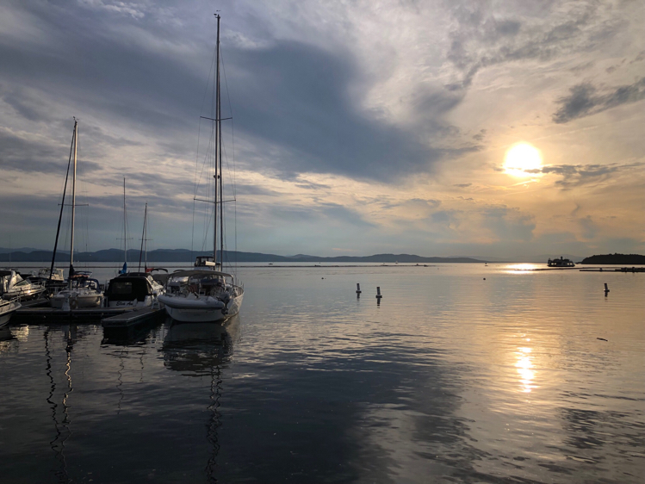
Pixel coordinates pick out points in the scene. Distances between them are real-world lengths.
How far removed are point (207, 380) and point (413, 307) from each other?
2754cm

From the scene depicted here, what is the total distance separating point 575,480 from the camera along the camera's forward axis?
23.7ft

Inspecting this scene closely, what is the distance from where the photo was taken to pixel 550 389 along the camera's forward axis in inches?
501

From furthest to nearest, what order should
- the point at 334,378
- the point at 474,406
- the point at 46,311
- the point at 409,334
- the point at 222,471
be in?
the point at 46,311, the point at 409,334, the point at 334,378, the point at 474,406, the point at 222,471

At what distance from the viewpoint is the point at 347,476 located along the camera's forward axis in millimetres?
7344

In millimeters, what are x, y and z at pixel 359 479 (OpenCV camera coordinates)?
(642, 4120, 7278)

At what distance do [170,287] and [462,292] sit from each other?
41048 mm

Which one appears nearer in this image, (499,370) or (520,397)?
(520,397)

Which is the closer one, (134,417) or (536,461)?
(536,461)

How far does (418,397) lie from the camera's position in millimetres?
11866

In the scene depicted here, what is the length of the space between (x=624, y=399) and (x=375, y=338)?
11.7 m

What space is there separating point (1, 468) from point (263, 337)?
1549 centimetres

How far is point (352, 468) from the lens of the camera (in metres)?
7.64

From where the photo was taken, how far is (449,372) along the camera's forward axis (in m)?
14.8

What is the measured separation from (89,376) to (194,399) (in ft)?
16.1

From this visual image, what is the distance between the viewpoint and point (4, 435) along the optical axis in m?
8.90

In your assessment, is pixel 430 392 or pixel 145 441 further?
pixel 430 392

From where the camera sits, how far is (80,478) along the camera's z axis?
716 cm

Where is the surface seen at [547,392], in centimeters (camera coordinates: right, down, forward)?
(666, 446, 1244)

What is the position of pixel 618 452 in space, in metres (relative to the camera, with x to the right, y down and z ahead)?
(5.81, 4.14, 8.24)

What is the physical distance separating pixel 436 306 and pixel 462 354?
21773 millimetres

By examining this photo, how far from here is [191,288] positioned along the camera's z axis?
1170 inches

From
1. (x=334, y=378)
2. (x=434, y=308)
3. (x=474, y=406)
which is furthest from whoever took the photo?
(x=434, y=308)
